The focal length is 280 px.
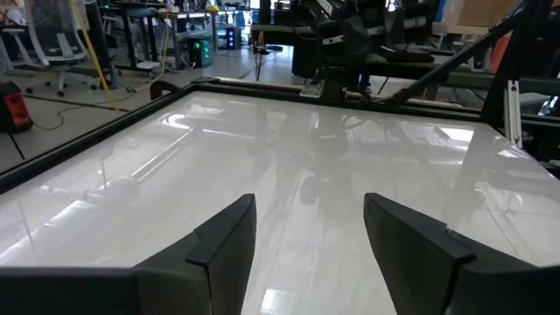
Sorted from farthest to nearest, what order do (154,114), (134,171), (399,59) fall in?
(399,59), (154,114), (134,171)

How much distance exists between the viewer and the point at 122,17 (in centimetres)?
415.2

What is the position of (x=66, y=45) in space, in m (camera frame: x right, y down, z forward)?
(-2.634, -1.402, 3.408)

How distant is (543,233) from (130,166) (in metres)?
0.56

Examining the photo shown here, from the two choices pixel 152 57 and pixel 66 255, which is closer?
pixel 66 255

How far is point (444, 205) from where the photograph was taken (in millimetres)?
382

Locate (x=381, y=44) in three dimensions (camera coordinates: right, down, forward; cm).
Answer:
(17.8, -20.8, 50.4)

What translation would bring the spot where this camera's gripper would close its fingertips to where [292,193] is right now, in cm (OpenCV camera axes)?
(0.4, 2.7, 27.8)

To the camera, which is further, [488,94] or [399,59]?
[399,59]

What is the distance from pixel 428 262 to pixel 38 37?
170.18 inches

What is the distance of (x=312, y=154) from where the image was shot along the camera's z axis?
1.619 feet

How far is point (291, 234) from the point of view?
12.55 inches

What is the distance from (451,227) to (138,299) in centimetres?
38.2

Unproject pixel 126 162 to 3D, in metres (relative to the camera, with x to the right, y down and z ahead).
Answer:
(-0.239, 0.003, 0.431)

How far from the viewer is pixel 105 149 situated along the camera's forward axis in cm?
46.4

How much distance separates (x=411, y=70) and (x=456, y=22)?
3.139 ft

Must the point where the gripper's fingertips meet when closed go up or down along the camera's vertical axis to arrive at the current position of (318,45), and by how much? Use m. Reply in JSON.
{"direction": "up", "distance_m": 0.238}

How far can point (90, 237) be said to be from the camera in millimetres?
294

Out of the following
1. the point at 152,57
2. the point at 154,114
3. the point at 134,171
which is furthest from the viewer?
the point at 152,57

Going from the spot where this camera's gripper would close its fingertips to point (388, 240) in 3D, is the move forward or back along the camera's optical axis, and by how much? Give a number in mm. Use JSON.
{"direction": "back", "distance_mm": 24}

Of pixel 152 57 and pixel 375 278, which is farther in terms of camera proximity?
pixel 152 57

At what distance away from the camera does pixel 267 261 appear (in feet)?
0.93

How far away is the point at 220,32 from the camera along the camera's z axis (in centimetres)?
488.9

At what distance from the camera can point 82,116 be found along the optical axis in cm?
310.3

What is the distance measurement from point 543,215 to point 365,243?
0.26 meters

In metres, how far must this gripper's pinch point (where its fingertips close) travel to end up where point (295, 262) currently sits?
0.19

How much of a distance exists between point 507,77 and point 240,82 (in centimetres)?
65.4
